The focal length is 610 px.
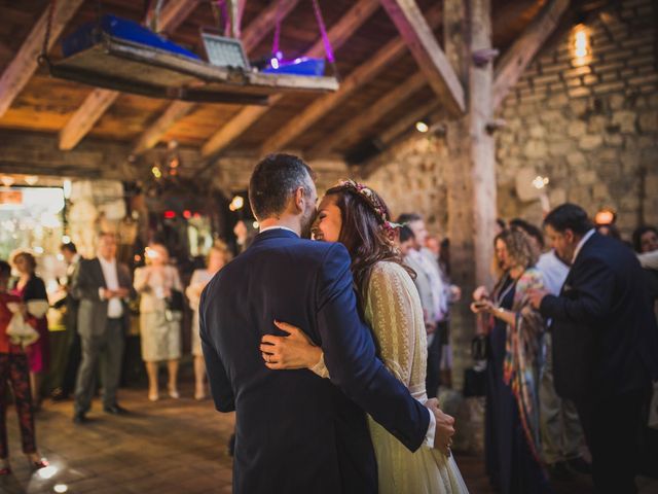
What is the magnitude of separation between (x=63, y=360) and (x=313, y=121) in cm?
450

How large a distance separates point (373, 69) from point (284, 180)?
6457mm

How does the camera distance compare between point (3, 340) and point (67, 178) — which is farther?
point (67, 178)

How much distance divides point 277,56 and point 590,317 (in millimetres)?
3310

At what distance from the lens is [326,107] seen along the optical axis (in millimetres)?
8320

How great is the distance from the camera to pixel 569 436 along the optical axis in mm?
4145

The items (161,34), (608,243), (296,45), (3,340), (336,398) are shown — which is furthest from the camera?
(296,45)

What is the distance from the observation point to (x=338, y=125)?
9648 mm

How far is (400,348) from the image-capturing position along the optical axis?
174 cm

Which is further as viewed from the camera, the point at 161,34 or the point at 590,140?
the point at 590,140

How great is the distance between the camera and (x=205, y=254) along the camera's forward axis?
347 inches

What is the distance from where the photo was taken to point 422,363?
1.82 meters

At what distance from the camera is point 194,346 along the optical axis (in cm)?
629

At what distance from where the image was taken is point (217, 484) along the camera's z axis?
3832mm

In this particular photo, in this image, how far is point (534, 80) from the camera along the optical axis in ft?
28.5

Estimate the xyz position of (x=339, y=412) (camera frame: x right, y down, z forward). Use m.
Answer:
(0.03, 0.44, 1.61)

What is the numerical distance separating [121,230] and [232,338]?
662 centimetres

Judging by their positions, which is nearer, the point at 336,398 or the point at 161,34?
the point at 336,398

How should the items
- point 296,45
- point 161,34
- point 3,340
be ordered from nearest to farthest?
point 3,340 → point 161,34 → point 296,45

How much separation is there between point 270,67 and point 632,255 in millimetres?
3091

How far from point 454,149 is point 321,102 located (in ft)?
11.8

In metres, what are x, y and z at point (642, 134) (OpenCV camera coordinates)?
(4.01, -1.44, 7.77)

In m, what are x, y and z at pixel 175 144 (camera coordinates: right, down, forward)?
(-2.07, -1.38, 8.19)
